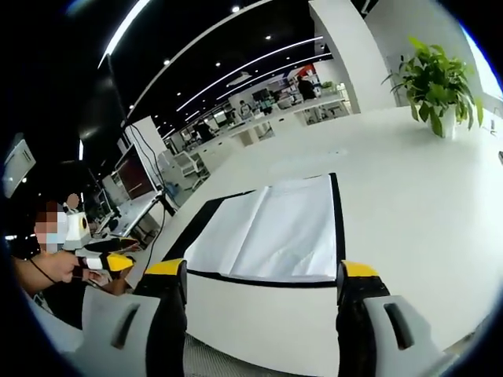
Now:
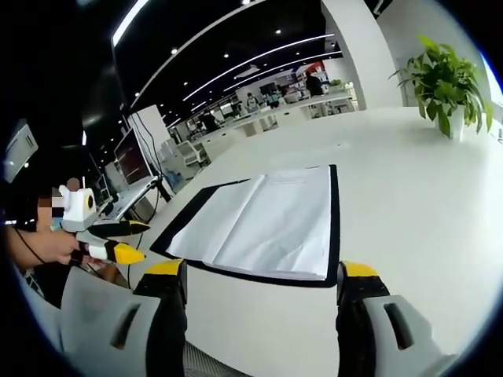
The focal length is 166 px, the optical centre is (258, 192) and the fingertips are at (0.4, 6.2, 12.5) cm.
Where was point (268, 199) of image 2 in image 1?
[275, 210]
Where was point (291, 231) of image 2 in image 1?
[301, 239]
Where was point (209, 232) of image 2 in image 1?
[222, 244]
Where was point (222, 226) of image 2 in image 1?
[234, 238]
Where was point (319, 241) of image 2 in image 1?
[327, 247]
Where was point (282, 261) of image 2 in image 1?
[296, 267]
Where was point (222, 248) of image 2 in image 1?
[237, 259]
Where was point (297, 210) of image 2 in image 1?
[305, 220]
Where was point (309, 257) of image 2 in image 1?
[321, 261]
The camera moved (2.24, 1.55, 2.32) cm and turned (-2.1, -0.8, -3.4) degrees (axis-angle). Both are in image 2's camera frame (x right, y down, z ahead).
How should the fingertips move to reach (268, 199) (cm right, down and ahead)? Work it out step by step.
Match in image 1: (275, 210)
Lens distortion: small
Without the rotation = (275, 210) rotated by (2.1, 0.8, 3.4) degrees = (276, 205)
Shift in x = 276 − 268 = 8 px, too small to triangulate
Depth ≈ 36.7 cm
Right of the camera = (x − centre x) × depth / focal length = (268 − 258) × 36.7 / 166 = 2.2 cm
Down from the camera = (y − centre y) × depth / focal length = (199 − 192) × 36.7 / 166 = 1.5 cm
Offset = (right, down, depth) − fingertips = (2.2, 1.5, 36.7) − (0.4, 6.2, 12.5) = (1.8, -4.7, 24.2) cm
Between the fingers? no
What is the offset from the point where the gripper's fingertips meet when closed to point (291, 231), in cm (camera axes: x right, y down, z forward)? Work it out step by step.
Match in image 1: (301, 239)
Lens distortion: small
Without the rotation = (301, 239) rotated by (2.1, 0.8, 3.4) degrees = (300, 235)
Shift in x = 300 − 291 = 9 px, too small to triangulate
Depth ≈ 25.7 cm
Right of the camera ≈ 5.3 cm
Down from the camera ≈ 6.3 cm
Offset = (right, down, depth) − fingertips = (5.3, 6.3, 25.7) − (0.4, 6.2, 12.5) = (4.9, 0.1, 13.2) cm
Between the fingers? no
